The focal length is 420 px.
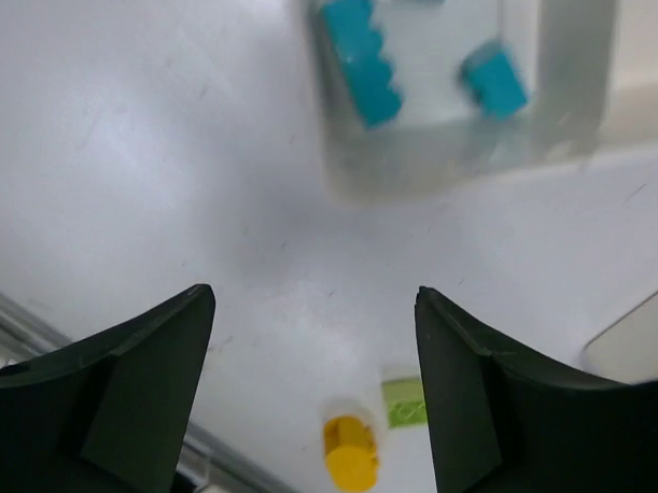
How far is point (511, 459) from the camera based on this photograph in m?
0.07

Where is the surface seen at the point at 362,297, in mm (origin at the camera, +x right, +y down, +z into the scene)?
(24, 38, 311)

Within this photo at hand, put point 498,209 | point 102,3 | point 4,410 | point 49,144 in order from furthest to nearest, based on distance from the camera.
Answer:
1. point 498,209
2. point 49,144
3. point 102,3
4. point 4,410

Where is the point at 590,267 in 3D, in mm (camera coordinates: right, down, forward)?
(193, 16, 312)

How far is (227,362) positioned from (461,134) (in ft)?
0.78

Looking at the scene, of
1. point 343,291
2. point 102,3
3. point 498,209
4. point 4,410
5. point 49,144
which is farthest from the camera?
point 343,291

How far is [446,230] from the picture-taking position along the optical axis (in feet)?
0.95

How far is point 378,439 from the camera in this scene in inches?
15.08

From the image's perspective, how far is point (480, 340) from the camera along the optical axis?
0.09 m

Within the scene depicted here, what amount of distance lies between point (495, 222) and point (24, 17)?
0.988ft

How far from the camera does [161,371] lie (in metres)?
0.11

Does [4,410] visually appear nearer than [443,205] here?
Yes

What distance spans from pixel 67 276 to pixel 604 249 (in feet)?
1.25

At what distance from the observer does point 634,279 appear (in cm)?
31.9

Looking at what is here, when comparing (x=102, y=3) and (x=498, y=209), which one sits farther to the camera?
(x=498, y=209)

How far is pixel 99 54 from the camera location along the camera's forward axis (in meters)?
0.23

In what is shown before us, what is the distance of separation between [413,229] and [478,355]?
0.21 meters

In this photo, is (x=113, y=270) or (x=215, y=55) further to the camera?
(x=113, y=270)

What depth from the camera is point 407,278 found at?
0.31 m

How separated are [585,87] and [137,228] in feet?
0.88

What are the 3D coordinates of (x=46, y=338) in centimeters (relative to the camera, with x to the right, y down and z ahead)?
(-21.1, 6.9, 31.1)

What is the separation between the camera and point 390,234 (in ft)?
0.95

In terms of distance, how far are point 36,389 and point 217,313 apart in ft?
0.83
